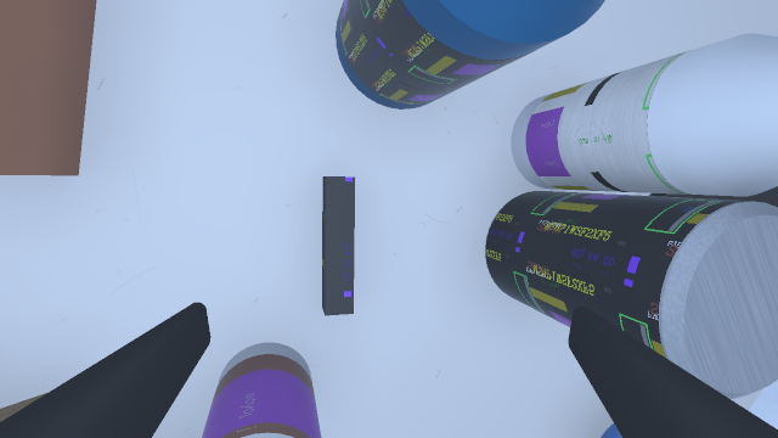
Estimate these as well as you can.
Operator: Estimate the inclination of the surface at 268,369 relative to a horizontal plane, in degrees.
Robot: 90
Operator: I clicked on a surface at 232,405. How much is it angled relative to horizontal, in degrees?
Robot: 90
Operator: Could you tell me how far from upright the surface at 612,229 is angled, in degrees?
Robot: 0
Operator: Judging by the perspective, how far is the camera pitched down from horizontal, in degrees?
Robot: 74
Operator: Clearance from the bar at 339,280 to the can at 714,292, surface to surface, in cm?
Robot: 8
